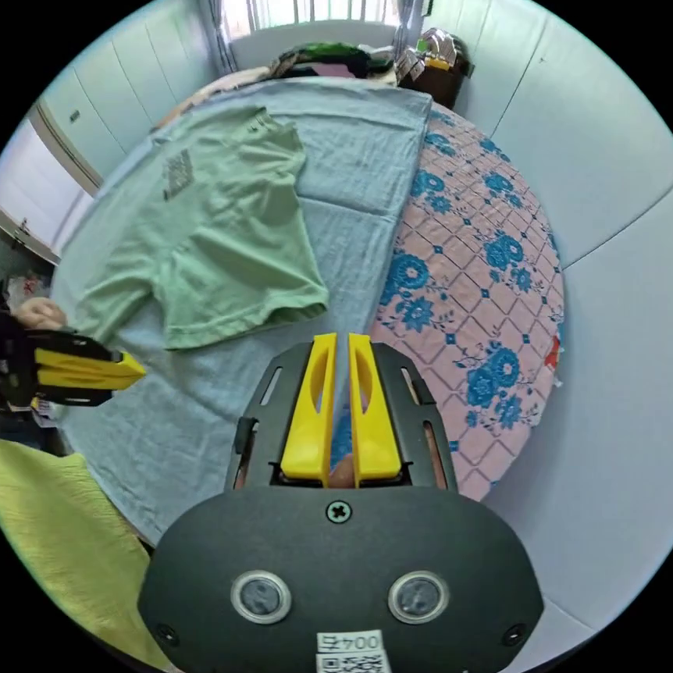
[request] Please tell me the depth of the spot at pixel (250, 365) as seen from the camera.
[reply] Approx. 23.9 centimetres
[request] 11 centimetres — is the spot at pixel (170, 432) closer than that to the camera?
[reply] Nope
[request] I want to know how far the spot at pixel (361, 433) is from the camera.
[reply] Approx. 6.8 centimetres
[request] Which is further off, the spot at pixel (201, 484) or the spot at pixel (505, 208)?
[reply] The spot at pixel (505, 208)
[request] Of the two, the spot at pixel (499, 416) and the spot at pixel (418, 429), which is closest to the camera?
[reply] The spot at pixel (418, 429)
[request] How far apart are the spot at pixel (499, 416) and the spot at pixel (505, 208) in real space, point to point?
[reply] Approx. 36.2 centimetres
[request] Any idea how far the spot at pixel (361, 433) is from the spot at pixel (201, 484)?
[reply] Approx. 28.0 centimetres
[request] Distance from the spot at pixel (170, 432) to the spot at pixel (250, 365)?
[reply] Approx. 15.6 centimetres
